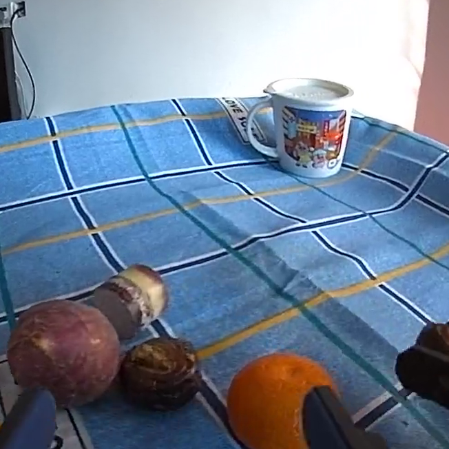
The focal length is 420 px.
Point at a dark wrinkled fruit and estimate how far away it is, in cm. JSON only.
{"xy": [162, 374], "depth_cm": 18.0}
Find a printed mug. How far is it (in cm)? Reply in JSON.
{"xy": [310, 126], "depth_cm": 39.9}
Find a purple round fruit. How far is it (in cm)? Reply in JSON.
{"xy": [63, 351], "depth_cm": 16.1}
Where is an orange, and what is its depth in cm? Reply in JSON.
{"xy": [275, 405], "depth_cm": 15.2}
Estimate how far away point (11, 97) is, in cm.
140.5
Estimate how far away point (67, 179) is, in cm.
39.2
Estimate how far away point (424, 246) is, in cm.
31.5
